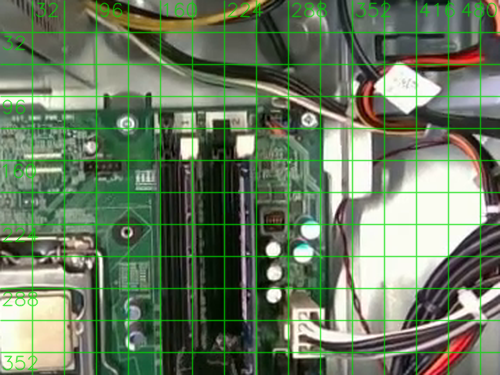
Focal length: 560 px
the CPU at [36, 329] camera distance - 0.214 m
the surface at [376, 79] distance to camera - 0.168 m
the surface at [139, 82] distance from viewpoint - 0.226 m
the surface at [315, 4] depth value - 0.234 m
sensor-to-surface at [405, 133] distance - 0.213 m
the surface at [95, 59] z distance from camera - 0.222 m
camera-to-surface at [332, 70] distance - 0.237 m
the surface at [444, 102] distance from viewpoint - 0.158 m
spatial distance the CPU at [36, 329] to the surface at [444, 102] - 0.167 m
